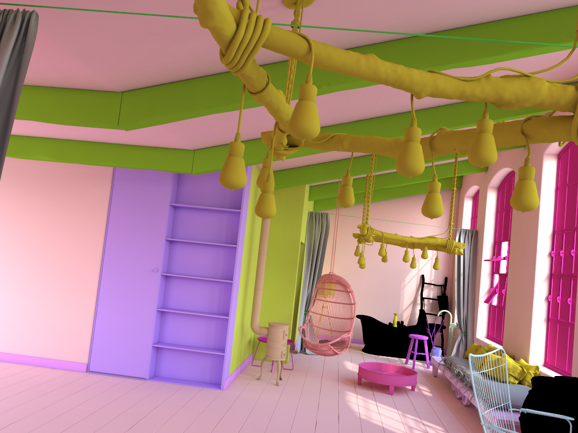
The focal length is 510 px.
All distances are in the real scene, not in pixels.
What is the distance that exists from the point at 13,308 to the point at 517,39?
675cm

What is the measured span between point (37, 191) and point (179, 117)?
13.1 ft

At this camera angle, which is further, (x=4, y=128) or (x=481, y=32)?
(x=481, y=32)

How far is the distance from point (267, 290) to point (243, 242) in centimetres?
202

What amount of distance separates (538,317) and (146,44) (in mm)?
6059

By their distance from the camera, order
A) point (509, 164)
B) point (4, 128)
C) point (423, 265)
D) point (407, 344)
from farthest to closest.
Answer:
point (423, 265) → point (407, 344) → point (509, 164) → point (4, 128)

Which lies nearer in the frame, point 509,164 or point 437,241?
point 437,241

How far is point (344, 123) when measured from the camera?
19.2 feet

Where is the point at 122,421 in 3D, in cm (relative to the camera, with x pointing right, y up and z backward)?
(-164, -203, -497)

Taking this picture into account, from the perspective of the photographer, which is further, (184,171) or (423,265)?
(423,265)

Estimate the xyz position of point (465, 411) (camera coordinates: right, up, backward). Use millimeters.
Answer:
(2354, -2602, -6726)

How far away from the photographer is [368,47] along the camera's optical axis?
3.83 metres

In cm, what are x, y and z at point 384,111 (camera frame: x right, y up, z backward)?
(106, 117, -564)

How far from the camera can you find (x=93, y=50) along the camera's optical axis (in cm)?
327

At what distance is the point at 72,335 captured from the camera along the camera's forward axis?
266 inches

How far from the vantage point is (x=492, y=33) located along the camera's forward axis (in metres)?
3.76

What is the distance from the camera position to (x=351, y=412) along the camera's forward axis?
610 cm

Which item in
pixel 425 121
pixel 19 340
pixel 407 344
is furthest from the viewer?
pixel 407 344

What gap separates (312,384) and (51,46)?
5.74 m

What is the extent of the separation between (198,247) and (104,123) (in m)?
3.18

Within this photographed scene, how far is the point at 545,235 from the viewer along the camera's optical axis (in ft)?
22.6

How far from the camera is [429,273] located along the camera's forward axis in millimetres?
11685

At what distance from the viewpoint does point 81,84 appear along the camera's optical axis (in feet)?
12.8
